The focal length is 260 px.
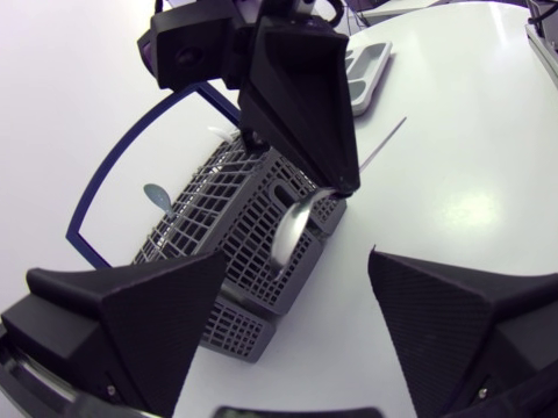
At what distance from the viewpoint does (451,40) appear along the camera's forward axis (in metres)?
0.369

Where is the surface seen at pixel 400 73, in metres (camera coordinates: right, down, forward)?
(0.226, -0.253, 0.409)

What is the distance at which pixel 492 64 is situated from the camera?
256 mm

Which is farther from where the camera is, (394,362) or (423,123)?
(423,123)

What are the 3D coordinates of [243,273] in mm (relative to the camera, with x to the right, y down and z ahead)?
(-30, 55, 218)

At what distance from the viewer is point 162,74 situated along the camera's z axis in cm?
13.0

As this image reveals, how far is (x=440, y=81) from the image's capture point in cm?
31.9

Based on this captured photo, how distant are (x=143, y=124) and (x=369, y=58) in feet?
1.728

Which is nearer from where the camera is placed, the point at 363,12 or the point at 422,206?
the point at 422,206

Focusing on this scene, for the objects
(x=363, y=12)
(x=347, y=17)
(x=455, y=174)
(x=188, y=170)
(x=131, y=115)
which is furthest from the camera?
(x=347, y=17)

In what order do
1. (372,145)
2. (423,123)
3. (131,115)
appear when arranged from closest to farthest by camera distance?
(423,123) < (372,145) < (131,115)

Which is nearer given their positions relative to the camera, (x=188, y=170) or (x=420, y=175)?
(x=420, y=175)

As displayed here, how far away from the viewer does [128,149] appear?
2.170 ft

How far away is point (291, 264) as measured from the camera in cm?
25.0

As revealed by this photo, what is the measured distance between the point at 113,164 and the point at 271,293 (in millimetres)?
187

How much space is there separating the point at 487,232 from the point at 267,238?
0.191 meters

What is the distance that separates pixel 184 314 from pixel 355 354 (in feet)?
0.537

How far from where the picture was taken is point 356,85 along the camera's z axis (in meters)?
0.420

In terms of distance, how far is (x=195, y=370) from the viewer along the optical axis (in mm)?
272

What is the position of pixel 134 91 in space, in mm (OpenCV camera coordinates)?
(-444, -344, 651)

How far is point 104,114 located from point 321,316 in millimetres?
748

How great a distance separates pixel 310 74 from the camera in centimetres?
12.5

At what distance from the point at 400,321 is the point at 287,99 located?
10.0cm
